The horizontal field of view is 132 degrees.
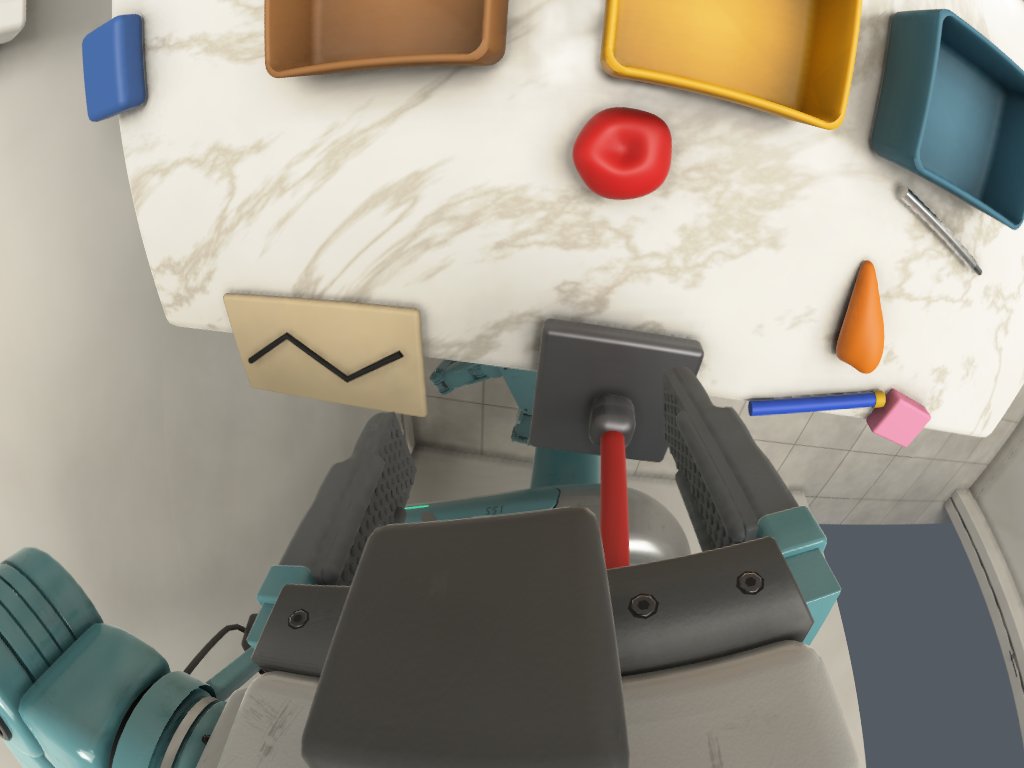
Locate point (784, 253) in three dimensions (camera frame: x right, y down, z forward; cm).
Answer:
(17.3, -8.3, 23.7)

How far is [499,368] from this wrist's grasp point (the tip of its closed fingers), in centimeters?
95.2

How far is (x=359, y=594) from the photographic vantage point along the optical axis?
1.83 inches

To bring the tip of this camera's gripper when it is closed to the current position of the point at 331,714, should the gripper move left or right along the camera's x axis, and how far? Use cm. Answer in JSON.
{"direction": "left", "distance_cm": 2.4}

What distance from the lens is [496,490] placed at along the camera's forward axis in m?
1.571

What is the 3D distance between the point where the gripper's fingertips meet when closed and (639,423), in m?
0.180

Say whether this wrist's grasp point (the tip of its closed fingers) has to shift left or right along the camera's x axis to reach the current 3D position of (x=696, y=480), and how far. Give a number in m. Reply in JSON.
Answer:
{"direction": "right", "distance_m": 0.045}

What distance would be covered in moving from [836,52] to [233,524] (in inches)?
35.34

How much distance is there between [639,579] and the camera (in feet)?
0.214

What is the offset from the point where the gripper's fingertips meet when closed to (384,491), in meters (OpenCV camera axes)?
(-0.048, 0.020, -0.023)

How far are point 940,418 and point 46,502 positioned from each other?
2.954 feet

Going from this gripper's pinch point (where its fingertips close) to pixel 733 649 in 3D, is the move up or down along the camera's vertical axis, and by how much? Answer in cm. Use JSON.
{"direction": "down", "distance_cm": 2.4}

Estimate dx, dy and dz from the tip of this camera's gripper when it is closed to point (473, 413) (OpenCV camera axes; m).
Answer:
(-0.144, 0.091, 1.421)

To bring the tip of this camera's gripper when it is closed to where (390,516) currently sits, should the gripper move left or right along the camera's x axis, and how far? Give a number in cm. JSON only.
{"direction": "left", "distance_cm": 4.6}

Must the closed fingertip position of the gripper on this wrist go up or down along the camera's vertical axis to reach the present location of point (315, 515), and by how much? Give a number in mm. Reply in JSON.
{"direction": "down", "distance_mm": 22}

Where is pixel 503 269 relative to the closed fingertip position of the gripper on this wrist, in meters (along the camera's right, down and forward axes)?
(-0.012, -0.087, 0.119)

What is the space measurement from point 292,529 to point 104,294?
64.5 centimetres

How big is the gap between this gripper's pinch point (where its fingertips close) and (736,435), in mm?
73

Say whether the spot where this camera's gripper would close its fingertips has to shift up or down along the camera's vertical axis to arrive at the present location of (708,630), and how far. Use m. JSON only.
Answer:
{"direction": "down", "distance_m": 0.022}

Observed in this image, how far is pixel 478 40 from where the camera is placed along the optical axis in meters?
0.187
